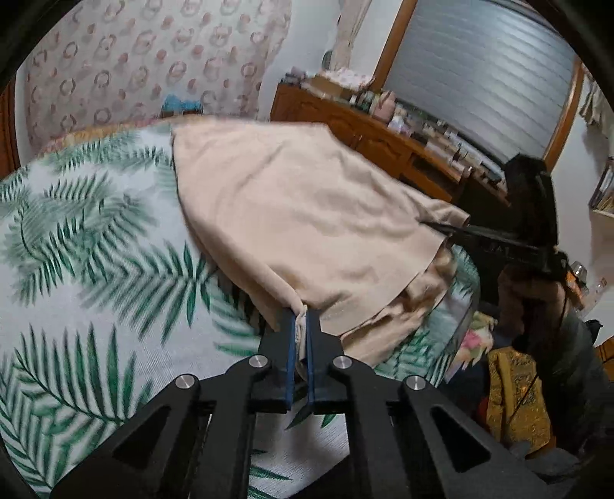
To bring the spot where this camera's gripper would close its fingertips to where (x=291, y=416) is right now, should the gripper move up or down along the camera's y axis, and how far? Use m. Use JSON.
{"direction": "down", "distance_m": 0.049}

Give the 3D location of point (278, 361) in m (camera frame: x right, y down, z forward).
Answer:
(-0.009, 0.037, 0.081)

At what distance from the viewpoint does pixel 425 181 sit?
1053 mm

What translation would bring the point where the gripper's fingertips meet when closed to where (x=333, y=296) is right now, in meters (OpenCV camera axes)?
(0.020, -0.012, 0.015)

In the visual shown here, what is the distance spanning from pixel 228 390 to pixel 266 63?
7.189 ft

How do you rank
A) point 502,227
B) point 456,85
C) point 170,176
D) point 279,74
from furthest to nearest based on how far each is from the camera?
point 279,74 > point 456,85 > point 502,227 > point 170,176

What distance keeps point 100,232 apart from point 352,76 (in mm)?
1973

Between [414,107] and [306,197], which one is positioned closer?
[306,197]

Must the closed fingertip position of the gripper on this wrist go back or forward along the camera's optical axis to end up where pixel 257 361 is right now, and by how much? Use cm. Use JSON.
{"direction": "back", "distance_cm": 5.3}

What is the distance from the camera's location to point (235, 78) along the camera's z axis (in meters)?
1.432

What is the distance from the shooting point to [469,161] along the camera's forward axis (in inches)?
41.90

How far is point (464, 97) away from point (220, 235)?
1743 mm

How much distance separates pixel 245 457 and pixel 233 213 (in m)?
0.166

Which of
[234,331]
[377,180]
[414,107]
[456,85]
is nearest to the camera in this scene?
[234,331]

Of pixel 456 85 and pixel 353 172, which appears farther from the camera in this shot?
pixel 456 85

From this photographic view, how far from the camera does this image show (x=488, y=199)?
543 millimetres

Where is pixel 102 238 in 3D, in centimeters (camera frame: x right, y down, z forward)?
(-15.6, -1.6, 13.6)

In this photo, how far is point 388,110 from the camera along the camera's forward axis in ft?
4.243

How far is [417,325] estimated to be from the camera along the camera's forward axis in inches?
6.42

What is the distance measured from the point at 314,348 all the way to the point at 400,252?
0.455 feet

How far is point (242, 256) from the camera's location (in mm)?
143

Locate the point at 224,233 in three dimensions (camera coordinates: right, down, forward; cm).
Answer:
(-5.3, -1.7, 15.5)

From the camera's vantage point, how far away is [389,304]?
16.1 centimetres

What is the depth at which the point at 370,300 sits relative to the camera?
15.4 cm

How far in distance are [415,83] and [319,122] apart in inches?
31.50

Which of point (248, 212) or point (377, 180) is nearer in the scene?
point (248, 212)

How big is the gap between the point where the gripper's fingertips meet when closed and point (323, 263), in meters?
0.050
